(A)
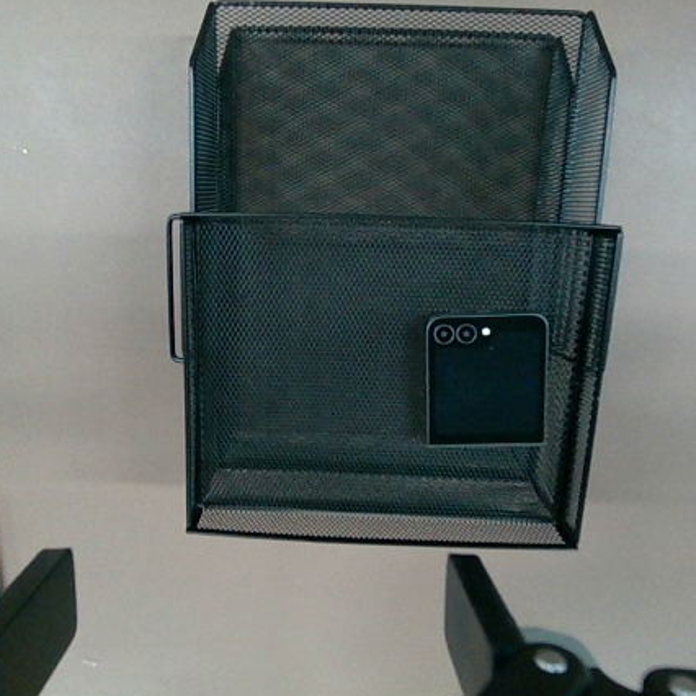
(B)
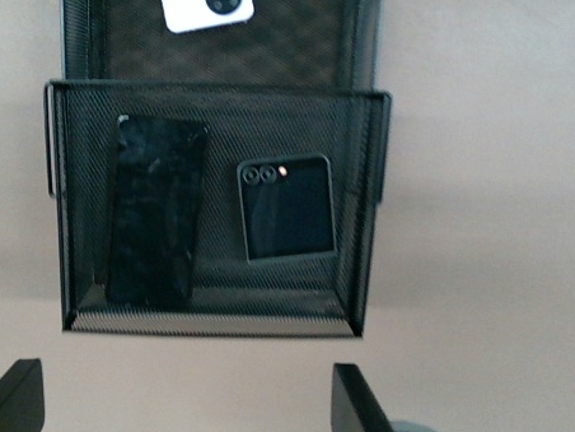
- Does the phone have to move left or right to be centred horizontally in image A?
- left
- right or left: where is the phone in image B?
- left
